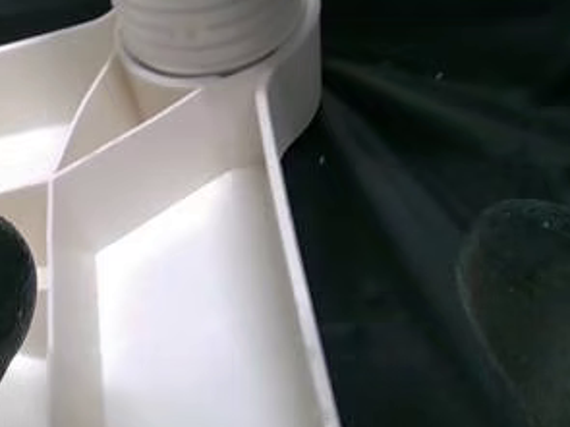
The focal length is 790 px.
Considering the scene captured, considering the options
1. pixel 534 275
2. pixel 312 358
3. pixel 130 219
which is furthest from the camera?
pixel 130 219

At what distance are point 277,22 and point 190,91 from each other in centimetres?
2.6

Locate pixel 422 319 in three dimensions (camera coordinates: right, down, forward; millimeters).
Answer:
(27, 21, 164)

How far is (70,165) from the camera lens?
0.178 metres

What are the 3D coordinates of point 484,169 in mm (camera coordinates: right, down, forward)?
(45, -10, 187)

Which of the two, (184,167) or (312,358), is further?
(184,167)

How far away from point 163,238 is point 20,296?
0.303 feet

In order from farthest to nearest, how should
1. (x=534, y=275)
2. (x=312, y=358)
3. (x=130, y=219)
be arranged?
1. (x=130, y=219)
2. (x=312, y=358)
3. (x=534, y=275)

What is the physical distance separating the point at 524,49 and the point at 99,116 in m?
0.110

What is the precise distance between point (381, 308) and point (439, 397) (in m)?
0.023

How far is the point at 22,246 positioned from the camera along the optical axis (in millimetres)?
94

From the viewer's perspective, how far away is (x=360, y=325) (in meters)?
0.167

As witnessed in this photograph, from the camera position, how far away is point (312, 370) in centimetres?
13.7

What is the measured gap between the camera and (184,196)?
0.190 metres

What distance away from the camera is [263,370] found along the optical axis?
15.8 cm

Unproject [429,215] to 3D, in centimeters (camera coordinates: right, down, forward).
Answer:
(3.2, 0.0, 18.0)

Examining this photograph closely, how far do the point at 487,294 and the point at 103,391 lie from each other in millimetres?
92

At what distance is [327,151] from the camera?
0.199 meters

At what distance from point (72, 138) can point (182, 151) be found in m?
0.027

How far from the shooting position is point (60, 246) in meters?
0.168

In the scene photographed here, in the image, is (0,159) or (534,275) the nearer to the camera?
(534,275)

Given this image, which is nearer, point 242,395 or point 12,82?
point 242,395

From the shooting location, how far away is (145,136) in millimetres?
180
